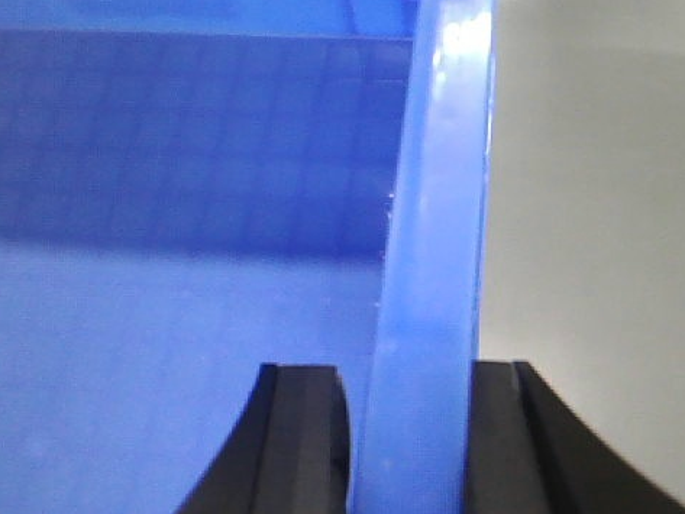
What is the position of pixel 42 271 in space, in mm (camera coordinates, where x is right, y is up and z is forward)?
(-128, -6, 316)

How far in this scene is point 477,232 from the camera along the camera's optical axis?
4.92 inches

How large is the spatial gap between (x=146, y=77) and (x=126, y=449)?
17.2cm

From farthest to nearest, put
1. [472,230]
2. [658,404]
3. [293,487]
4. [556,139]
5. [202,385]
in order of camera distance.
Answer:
[556,139] → [658,404] → [202,385] → [472,230] → [293,487]

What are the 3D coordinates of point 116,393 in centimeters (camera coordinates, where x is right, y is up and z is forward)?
(-8.5, -5.1, 28.0)

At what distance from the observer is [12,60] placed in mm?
369

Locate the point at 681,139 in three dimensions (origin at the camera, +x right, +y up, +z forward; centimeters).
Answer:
(65.7, 22.8, 133.4)

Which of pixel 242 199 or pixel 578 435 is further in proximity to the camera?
pixel 242 199

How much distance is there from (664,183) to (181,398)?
120.4 cm

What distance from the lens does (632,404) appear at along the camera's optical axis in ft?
3.747

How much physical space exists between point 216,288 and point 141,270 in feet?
0.106

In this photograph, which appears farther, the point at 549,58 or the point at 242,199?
the point at 549,58

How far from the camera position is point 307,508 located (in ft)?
0.271

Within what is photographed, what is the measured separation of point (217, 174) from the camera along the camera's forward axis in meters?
0.314

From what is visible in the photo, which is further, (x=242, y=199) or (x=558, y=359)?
(x=558, y=359)

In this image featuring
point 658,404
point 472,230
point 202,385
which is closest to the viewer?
point 472,230

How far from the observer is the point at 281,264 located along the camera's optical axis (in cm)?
29.9

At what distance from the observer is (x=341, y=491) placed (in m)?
0.092

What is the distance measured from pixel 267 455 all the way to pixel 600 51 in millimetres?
1604

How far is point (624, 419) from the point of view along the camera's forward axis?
1171 millimetres

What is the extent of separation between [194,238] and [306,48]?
0.354 ft

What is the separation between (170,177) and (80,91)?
7.4 centimetres

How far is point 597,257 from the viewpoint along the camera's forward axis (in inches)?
49.46
